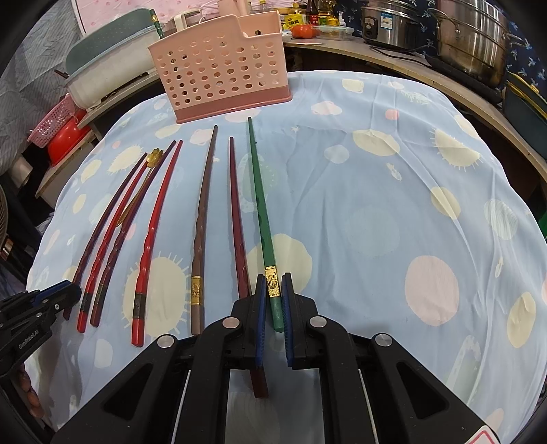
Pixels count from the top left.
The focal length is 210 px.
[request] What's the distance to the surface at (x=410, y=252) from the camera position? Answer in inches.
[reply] 4.9 in
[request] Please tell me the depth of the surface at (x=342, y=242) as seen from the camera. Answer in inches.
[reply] 5.4 in
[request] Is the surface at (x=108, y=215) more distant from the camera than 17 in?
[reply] no
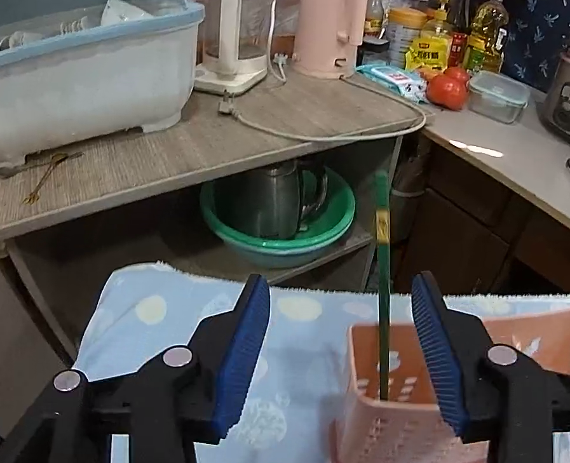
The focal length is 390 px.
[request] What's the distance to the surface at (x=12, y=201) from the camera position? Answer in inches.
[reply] 17.0 in
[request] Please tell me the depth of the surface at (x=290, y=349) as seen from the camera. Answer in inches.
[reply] 14.3 in
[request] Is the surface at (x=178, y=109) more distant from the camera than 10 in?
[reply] yes
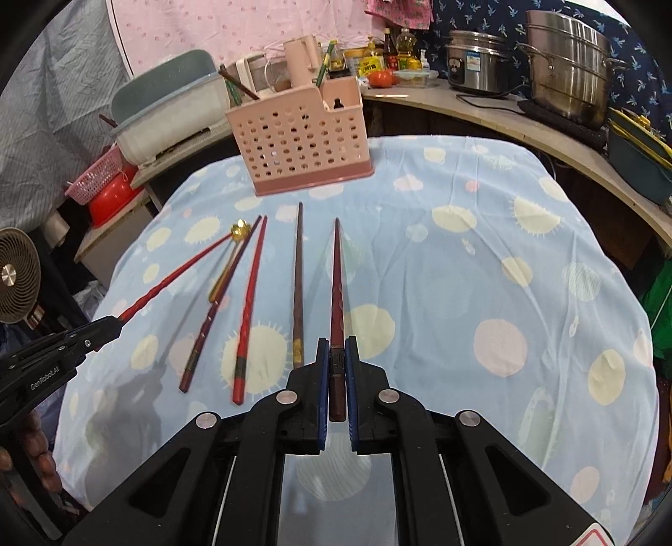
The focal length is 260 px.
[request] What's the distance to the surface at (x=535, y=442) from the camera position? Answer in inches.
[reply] 4.4 in
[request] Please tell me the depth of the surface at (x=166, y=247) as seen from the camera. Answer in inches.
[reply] 13.6 in
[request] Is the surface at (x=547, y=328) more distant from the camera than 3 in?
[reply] yes
